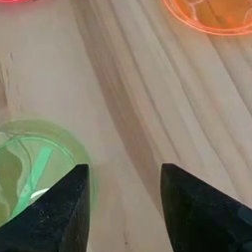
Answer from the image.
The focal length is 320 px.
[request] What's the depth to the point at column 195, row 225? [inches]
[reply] Approx. 3.1 in
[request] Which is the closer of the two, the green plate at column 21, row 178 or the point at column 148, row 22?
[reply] The green plate at column 21, row 178
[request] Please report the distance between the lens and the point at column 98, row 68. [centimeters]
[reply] Approx. 39.1 cm
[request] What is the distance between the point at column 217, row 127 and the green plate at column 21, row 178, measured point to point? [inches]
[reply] Approx. 8.7 in
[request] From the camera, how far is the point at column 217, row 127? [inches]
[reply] Approx. 14.3 in
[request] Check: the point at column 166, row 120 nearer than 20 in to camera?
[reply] Yes
